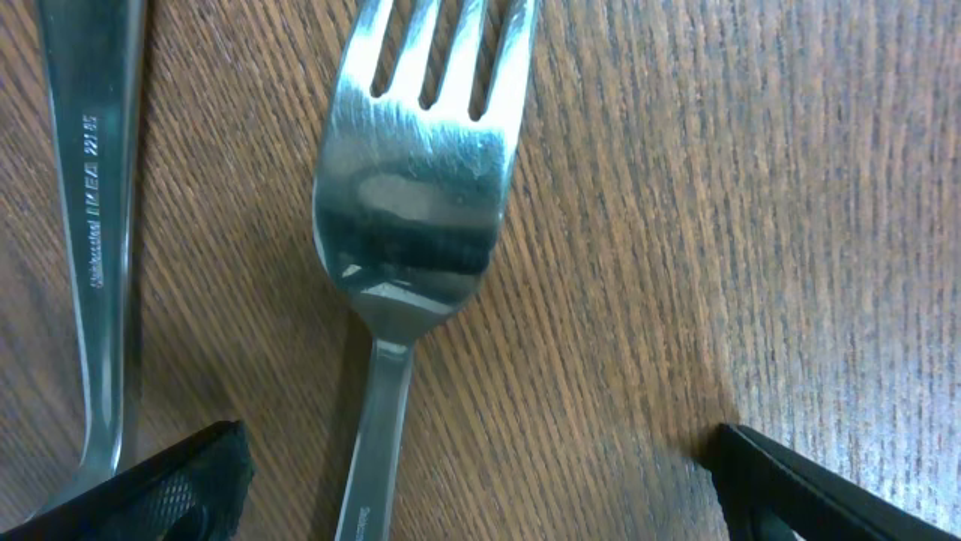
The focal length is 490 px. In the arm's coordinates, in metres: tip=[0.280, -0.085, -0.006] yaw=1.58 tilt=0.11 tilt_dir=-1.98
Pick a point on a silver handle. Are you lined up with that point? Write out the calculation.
Silver handle: pixel (368, 496)
Going straight down, the gripper lands at: (478, 425)
Error right in the picture: about -0.023 m
Error up in the picture: about -0.017 m
Picture right, in the arm's axes = (cos(yaw), sin(yaw)) = (cos(1.58), sin(1.58)) = (-0.009, 1.000)
Picture up, in the arm's axes = (-sin(yaw), cos(yaw)) = (-1.000, -0.009)
Move = error right * picture right + error up * picture up = -0.023 * (-0.009, 1.000) + (-0.017) * (-1.000, -0.009) = (0.017, -0.023) m
Goal = tip + move = (0.280, -0.085) + (0.017, -0.023) = (0.297, -0.108) m
Length of the move = sqrt(0.017^2 + (-0.023)^2) = 0.029 m
Lined up (within 0.02 m)? 0.029 >= 0.02, so no
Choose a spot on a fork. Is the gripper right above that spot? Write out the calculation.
Fork: pixel (415, 163)
Going straight down, the gripper lands at: (478, 425)
Error right in the picture: about -0.011 m
Error up in the picture: about 0.054 m
Picture right, in the arm's axes = (cos(yaw), sin(yaw)) = (cos(1.58), sin(1.58)) = (-0.009, 1.000)
Picture up, in the arm's axes = (-sin(yaw), cos(yaw)) = (-1.000, -0.009)
Move = error right * picture right + error up * picture up = -0.011 * (-0.009, 1.000) + 0.054 * (-1.000, -0.009) = (-0.054, -0.011) m
Goal = tip + move = (0.280, -0.085) + (-0.054, -0.011) = (0.226, -0.096) m
Length of the move = sqrt((-0.054)^2 + (-0.011)^2) = 0.055 m
Lined up (within 0.02 m)? 0.055 >= 0.02, so no
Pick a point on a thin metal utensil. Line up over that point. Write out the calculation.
Thin metal utensil: pixel (92, 29)
Going straight down, the gripper lands at: (478, 425)
Error right in the picture: about -0.062 m
Error up in the picture: about 0.075 m
Picture right, in the arm's axes = (cos(yaw), sin(yaw)) = (cos(1.58), sin(1.58)) = (-0.009, 1.000)
Picture up, in the arm's axes = (-sin(yaw), cos(yaw)) = (-1.000, -0.009)
Move = error right * picture right + error up * picture up = -0.062 * (-0.009, 1.000) + 0.075 * (-1.000, -0.009) = (-0.074, -0.063) m
Goal = tip + move = (0.280, -0.085) + (-0.074, -0.063) = (0.206, -0.148) m
Length of the move = sqrt((-0.074)^2 + (-0.063)^2) = 0.097 m
Lined up to begin with (within 0.02 m)? 0.097 >= 0.02, so no
